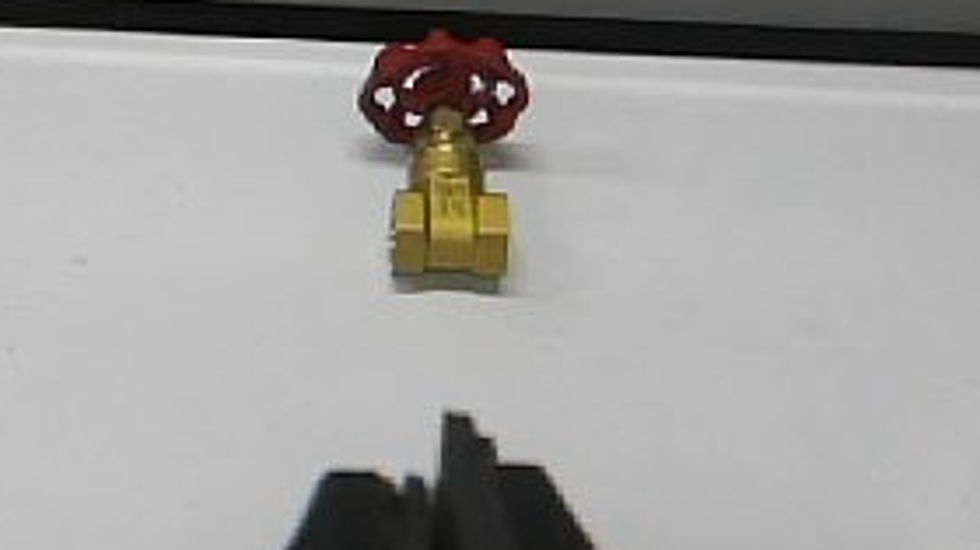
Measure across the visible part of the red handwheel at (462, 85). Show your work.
Physical size ~ 5.1 cm
Edges: (365, 85), (526, 85)
Apparent size = 526 - 365 = 161 px
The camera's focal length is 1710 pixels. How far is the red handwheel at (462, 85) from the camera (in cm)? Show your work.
Depth = focal length * physical size / apparent size = 1710 * 5.1 / 161 = 54.2 cm
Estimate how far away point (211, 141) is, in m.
0.546
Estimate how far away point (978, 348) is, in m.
0.500
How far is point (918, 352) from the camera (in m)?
0.497
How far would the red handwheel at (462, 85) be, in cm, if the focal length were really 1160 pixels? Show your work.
Depth = focal length * physical size / apparent size = 1160 * 5.1 / 161 = 36.7 cm
